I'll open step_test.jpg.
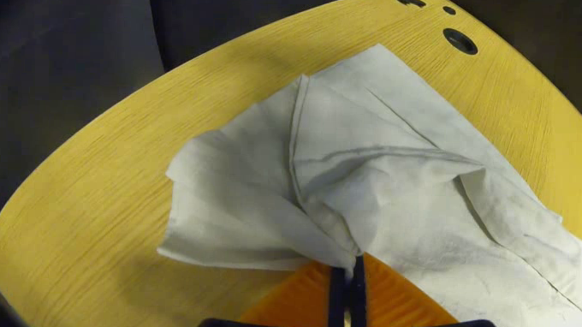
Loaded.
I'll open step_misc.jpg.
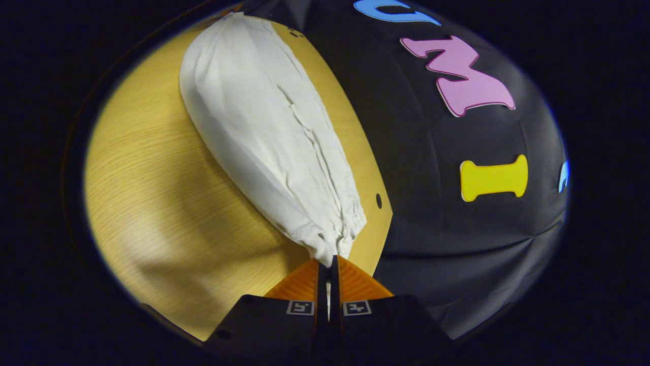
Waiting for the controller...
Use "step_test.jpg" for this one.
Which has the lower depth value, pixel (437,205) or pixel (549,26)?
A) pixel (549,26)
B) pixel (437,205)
B
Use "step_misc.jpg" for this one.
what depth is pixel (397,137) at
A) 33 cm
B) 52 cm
B
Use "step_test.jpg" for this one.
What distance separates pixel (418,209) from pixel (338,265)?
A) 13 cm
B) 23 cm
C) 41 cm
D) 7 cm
D
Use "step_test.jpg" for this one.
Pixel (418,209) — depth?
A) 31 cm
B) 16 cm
B
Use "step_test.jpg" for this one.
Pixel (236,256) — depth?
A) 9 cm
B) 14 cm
B
